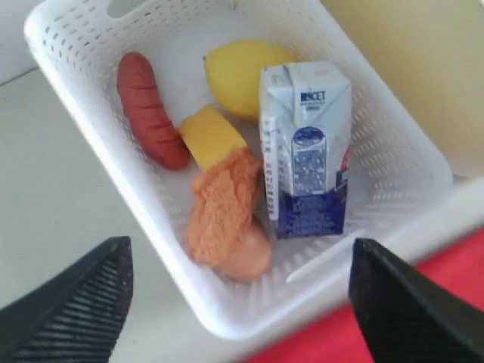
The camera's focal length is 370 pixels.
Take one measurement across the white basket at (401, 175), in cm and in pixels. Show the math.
True size ≈ 14.3 cm
Edges: (118, 188), (349, 40)
Size in pixels = √((349 − 118)² + (188 − 40)²) = 274 px
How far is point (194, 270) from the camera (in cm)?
20.5
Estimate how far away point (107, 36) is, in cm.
25.4
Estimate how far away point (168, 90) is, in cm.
28.8
